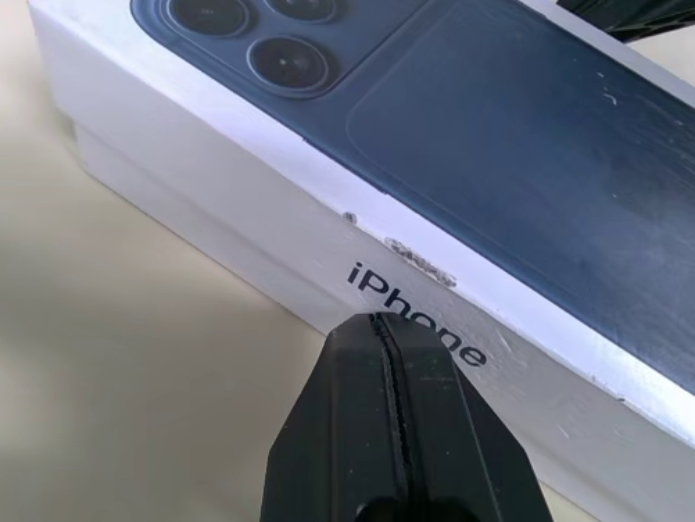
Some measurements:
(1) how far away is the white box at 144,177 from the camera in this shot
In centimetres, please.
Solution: 11.7
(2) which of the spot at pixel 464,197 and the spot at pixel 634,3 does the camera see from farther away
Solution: spot at pixel 634,3
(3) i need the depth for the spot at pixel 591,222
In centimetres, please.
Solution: 10.3
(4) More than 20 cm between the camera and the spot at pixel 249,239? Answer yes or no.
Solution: No
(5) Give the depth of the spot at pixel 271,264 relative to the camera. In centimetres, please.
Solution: 11.1
